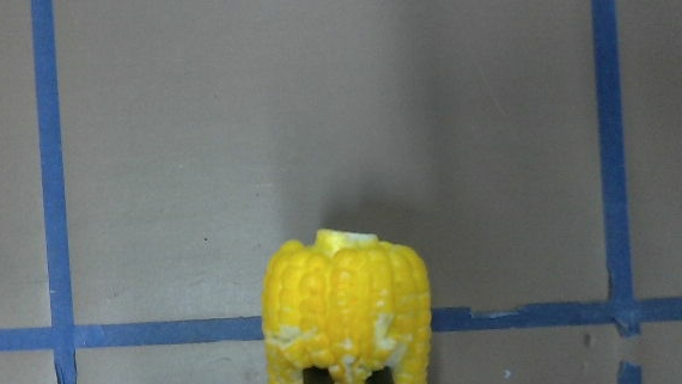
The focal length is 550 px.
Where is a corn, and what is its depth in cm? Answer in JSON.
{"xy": [345, 299], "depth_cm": 15.1}
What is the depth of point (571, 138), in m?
0.229
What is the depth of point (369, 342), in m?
0.150
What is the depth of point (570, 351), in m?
0.230
